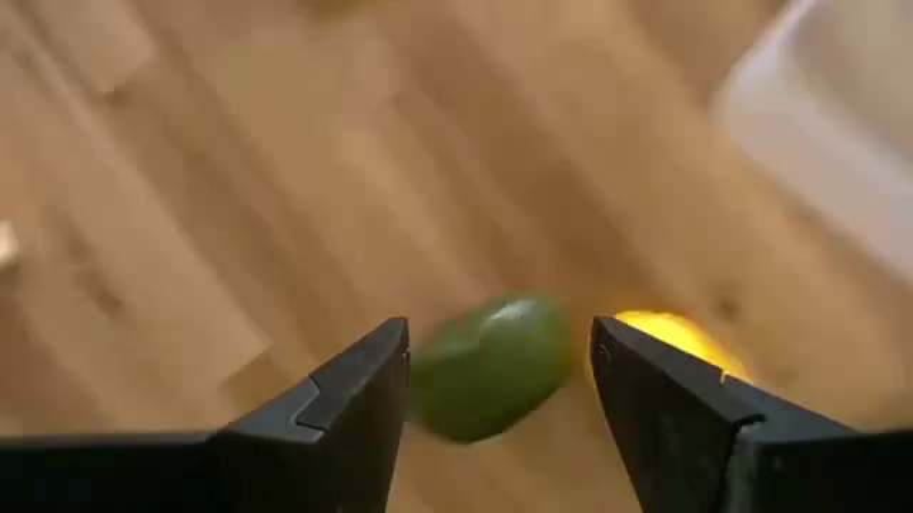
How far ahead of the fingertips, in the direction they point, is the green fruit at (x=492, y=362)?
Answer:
4.8 cm
